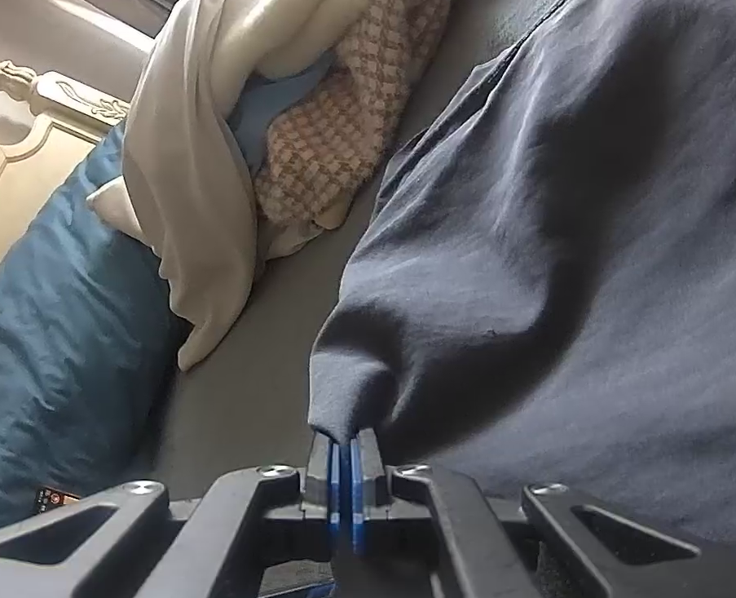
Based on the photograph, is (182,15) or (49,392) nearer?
(182,15)

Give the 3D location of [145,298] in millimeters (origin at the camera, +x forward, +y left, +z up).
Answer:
(756, 287, 2)

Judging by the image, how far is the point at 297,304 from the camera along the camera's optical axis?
0.48 metres

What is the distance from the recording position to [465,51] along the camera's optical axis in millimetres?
373

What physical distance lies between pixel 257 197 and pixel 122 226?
0.34 m

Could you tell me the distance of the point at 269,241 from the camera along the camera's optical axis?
54.3 centimetres

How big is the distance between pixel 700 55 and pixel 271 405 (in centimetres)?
38.0

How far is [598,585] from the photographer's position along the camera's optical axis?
0.07 meters

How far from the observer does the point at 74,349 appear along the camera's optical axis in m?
0.71

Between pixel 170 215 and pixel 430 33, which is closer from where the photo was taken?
pixel 430 33

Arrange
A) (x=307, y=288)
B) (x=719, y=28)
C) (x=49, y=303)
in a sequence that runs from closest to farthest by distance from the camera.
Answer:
(x=719, y=28)
(x=307, y=288)
(x=49, y=303)

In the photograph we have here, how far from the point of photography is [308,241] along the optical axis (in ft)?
1.66

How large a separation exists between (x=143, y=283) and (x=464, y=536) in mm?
747

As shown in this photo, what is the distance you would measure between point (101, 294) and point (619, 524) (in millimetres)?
765

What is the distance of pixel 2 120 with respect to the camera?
135.4 centimetres

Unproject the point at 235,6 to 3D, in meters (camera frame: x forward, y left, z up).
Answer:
(0.437, 0.102, 0.232)

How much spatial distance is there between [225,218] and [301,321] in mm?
120

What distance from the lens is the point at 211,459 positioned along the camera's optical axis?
1.749 ft

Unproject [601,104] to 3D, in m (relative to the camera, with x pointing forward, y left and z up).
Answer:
(0.154, -0.064, 0.053)

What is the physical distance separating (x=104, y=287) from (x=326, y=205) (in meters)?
0.43

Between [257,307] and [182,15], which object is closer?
[182,15]

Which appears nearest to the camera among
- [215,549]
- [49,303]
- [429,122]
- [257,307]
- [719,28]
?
[215,549]

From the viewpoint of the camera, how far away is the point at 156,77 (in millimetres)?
469
